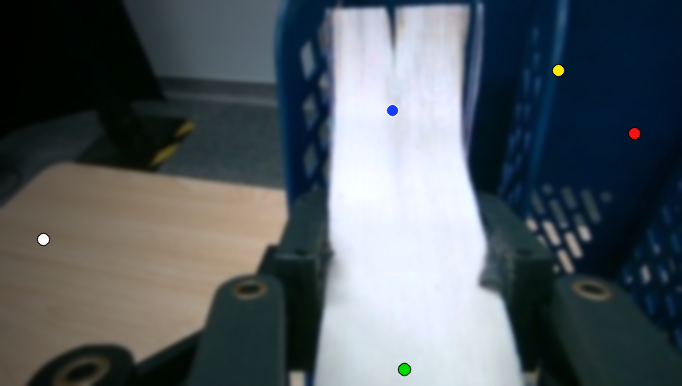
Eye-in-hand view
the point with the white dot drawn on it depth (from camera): 0.46 m
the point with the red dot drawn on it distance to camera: 0.21 m
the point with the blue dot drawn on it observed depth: 0.13 m
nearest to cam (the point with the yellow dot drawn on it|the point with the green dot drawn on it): The point with the green dot drawn on it
